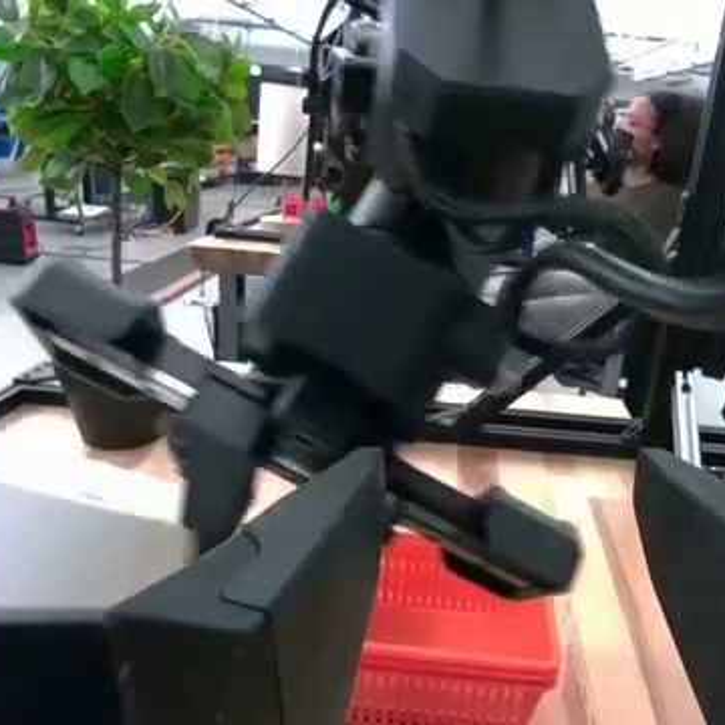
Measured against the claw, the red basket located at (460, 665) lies left.
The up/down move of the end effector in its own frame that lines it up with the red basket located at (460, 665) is 21 cm down.
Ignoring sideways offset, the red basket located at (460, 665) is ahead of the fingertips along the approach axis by 18 cm.
